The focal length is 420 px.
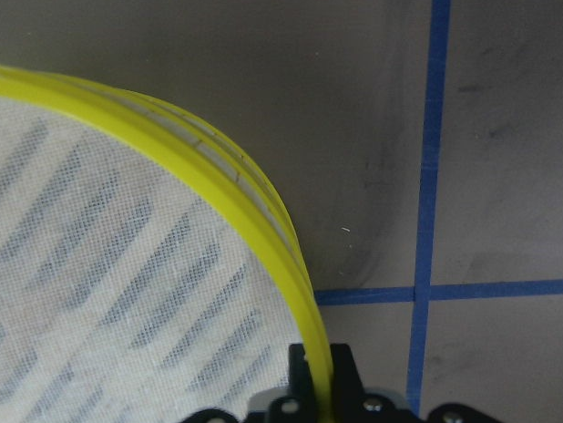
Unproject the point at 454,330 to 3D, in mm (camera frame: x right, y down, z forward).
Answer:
(108, 75, 262)

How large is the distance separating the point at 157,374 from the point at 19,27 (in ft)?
0.584

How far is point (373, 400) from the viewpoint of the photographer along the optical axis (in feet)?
0.372

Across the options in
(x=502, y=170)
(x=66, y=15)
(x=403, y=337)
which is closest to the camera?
(x=66, y=15)

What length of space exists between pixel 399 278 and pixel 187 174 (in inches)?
7.06

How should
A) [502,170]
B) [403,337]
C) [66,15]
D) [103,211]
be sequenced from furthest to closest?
[403,337] > [502,170] > [66,15] > [103,211]

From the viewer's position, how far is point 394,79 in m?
0.223

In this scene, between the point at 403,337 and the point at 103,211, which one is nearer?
the point at 103,211

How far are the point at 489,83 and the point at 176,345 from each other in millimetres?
205

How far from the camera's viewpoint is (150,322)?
0.497ft

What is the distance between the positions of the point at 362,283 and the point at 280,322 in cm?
11.3

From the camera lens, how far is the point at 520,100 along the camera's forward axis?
0.229 metres

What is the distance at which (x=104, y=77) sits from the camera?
21.5cm

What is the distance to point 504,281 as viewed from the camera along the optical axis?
0.838 feet

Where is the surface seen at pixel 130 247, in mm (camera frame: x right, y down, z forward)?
(-51, 12, 144)

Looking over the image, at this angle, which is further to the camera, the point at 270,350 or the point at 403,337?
the point at 403,337

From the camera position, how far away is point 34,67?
0.694ft

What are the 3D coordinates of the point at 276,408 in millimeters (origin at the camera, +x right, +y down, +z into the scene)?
(-1, 53, 112)

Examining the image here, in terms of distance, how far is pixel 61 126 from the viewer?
129 mm

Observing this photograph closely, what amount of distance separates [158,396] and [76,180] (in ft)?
0.274

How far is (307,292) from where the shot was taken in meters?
0.111

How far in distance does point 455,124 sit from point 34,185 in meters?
0.203
